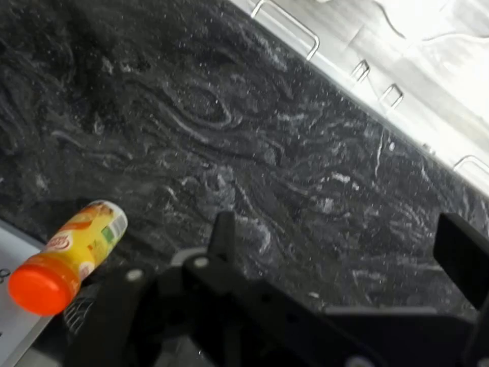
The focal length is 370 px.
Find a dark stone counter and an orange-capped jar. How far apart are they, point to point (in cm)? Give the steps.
Dark stone counter: at (188, 127), depth: about 47.0 cm
Orange-capped jar: at (72, 255), depth: about 44.4 cm
Offset across the image: about 20.5 cm
Depth offset = 47.0 - 44.4 = 2.6 cm
Total distance = sqrt(offset across the image^2 + depth offset^2) = sqrt(20.5^2 + 2.6^2) = 20.7 cm
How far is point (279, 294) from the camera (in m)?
0.093
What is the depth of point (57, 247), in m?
0.444
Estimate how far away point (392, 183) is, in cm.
46.7
